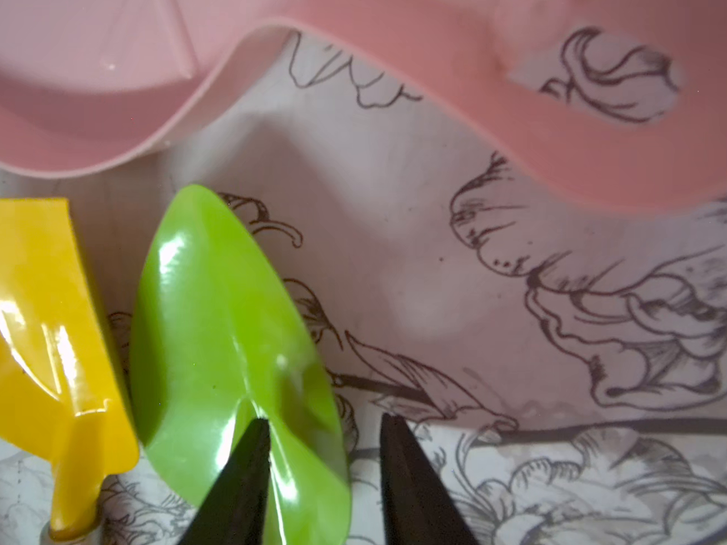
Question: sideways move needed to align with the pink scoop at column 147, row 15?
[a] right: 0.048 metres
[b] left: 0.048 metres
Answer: b

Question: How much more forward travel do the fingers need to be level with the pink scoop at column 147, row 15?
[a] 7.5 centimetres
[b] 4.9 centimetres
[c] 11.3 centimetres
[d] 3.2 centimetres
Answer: b

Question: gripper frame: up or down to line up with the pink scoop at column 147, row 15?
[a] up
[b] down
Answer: a

